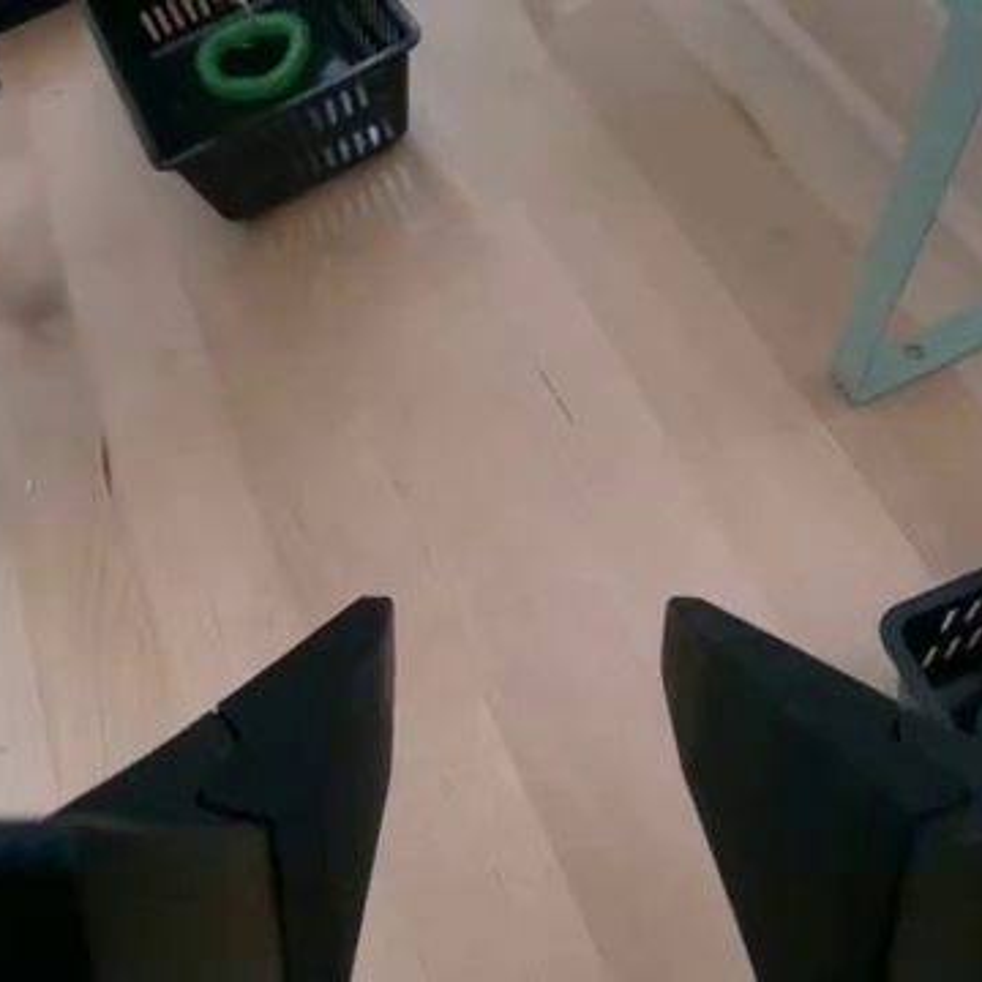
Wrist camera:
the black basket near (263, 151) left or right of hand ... left
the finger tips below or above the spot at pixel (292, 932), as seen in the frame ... above
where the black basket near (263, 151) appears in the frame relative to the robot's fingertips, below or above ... above
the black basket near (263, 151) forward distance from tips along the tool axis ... 277 mm
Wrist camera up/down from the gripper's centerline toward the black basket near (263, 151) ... up
